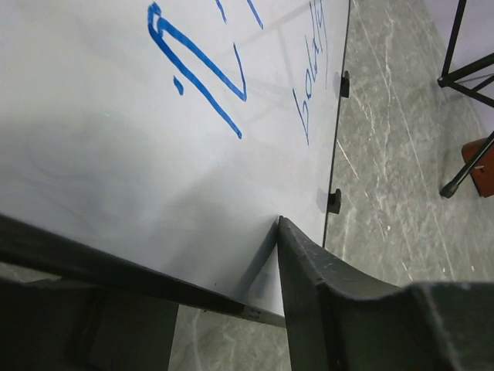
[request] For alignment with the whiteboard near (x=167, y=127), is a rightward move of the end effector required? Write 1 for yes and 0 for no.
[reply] 0
